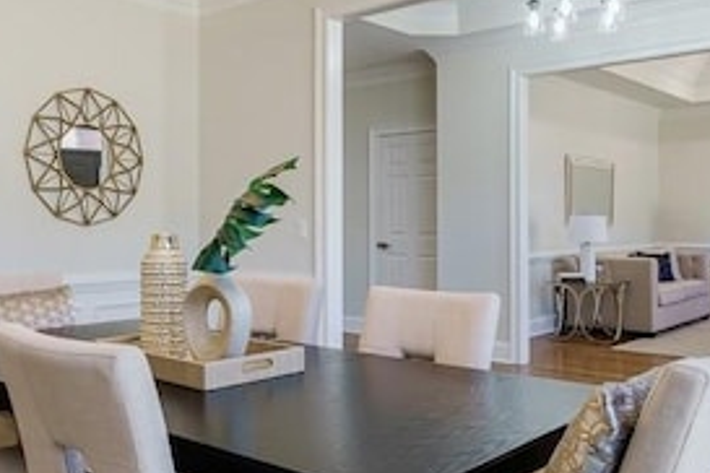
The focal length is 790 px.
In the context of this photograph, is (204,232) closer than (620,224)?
Yes

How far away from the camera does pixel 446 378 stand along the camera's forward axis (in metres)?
2.18

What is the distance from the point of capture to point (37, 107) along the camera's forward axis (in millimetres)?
4139

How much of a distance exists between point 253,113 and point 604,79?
15.5ft

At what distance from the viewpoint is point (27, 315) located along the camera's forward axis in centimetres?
280

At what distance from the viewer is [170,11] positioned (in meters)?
4.85

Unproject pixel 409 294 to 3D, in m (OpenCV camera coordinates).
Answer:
(0.16, 0.19, 2.64)

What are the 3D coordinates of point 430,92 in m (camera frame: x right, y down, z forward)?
(0.65, -1.33, 7.41)

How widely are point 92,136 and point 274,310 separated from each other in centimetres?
214

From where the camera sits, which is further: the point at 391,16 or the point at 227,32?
the point at 391,16

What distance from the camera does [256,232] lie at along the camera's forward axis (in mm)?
2089

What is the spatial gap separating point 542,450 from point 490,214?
4.83 m

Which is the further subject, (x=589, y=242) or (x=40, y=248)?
(x=589, y=242)

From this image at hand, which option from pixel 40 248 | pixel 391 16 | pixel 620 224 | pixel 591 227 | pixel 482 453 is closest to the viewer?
pixel 482 453

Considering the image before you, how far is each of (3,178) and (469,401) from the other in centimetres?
305

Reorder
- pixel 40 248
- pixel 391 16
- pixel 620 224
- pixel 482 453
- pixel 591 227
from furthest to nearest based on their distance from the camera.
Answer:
pixel 620 224 > pixel 591 227 > pixel 391 16 > pixel 40 248 > pixel 482 453

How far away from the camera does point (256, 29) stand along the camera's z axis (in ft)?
15.4

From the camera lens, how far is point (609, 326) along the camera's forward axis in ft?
25.2

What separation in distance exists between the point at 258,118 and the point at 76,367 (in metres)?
3.50

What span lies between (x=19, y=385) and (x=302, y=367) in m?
0.93

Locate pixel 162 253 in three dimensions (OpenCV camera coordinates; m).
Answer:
(-0.56, 0.05, 2.23)

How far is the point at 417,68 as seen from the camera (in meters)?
7.40

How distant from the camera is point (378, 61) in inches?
286
